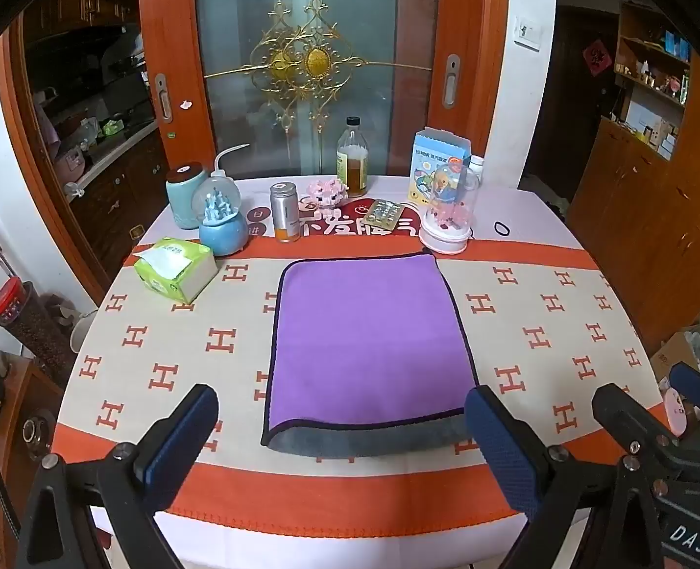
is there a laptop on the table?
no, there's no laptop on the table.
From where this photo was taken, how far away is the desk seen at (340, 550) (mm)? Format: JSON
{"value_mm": 234}
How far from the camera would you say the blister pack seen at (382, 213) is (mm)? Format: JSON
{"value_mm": 669}
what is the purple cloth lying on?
it's lying on the table, over a cream and orange tablecloth with an h pattern.
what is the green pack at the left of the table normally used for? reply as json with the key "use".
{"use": "holding and dispensing tissues"}
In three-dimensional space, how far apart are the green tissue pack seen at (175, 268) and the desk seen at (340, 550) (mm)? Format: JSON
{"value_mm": 477}
